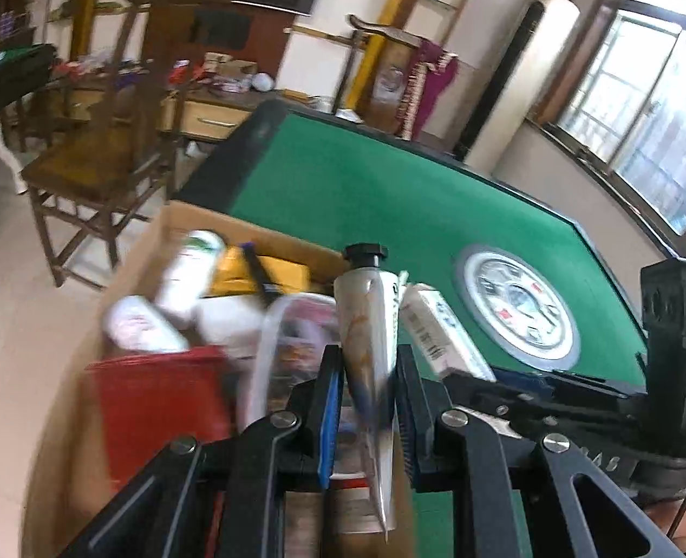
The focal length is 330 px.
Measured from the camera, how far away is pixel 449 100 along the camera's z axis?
6.673 feet

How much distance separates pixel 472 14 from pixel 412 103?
123.6 cm

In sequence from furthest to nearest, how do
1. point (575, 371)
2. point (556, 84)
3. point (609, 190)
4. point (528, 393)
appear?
point (556, 84)
point (609, 190)
point (575, 371)
point (528, 393)

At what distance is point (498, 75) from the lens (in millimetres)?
1551

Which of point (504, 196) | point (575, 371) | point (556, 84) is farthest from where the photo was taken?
point (556, 84)

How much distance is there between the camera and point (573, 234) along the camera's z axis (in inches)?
28.58

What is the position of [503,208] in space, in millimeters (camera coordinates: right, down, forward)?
(337, -149, 635)

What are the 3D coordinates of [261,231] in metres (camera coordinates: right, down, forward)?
(-0.071, -0.041, 0.282)

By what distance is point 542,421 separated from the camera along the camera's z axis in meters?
0.110

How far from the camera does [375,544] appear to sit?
0.165 m

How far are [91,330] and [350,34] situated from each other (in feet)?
7.325

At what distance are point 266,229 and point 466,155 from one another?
1953mm

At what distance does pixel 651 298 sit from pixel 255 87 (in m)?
2.226

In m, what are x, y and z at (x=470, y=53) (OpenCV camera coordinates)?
(0.838, -1.530, 1.764)

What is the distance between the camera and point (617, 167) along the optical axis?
125.7cm

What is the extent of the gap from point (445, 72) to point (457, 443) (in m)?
1.354

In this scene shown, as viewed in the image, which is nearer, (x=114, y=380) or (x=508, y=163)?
(x=114, y=380)

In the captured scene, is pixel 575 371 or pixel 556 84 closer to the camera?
pixel 575 371

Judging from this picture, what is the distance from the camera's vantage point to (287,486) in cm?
6.8

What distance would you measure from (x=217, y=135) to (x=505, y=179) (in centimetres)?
186.3

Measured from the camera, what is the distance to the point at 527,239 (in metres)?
0.577

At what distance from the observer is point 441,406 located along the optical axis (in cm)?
8.2

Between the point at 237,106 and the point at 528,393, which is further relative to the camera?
the point at 237,106
